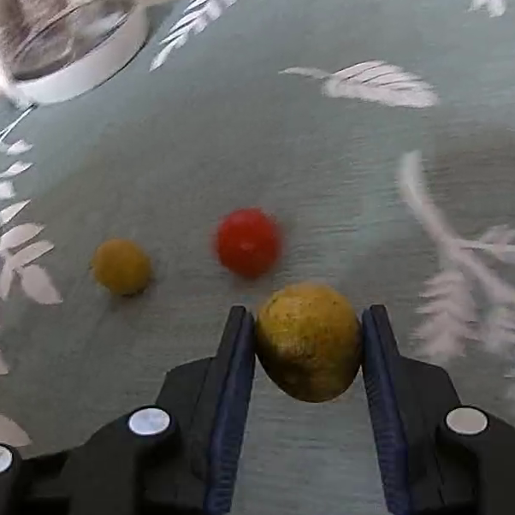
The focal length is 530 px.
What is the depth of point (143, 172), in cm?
30.7
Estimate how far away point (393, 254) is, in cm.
21.8
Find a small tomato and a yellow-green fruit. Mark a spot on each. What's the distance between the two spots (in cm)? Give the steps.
Small tomato: pixel (247, 240), depth ≈ 22.1 cm
Yellow-green fruit: pixel (309, 340), depth ≈ 11.1 cm
Difference across the image ≈ 2.8 cm
Depth difference = 22.1 − 11.1 = 11.0 cm
Distance = √(difference across the image² + depth difference²) = √(2.8² + 11.0²) = 11.4 cm
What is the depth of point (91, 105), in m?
0.398
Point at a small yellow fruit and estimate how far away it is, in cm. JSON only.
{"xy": [120, 267], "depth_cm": 23.3}
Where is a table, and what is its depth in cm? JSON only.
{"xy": [339, 151], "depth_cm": 27.3}
